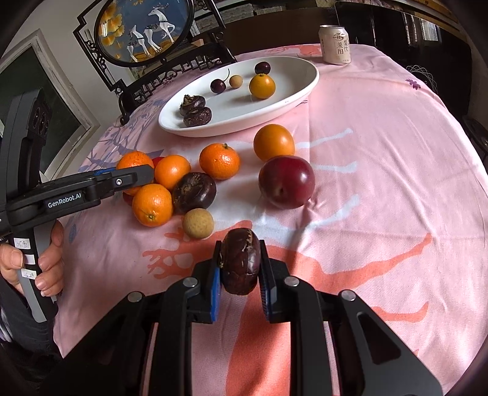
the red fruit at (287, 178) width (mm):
39
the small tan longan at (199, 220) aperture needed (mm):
25
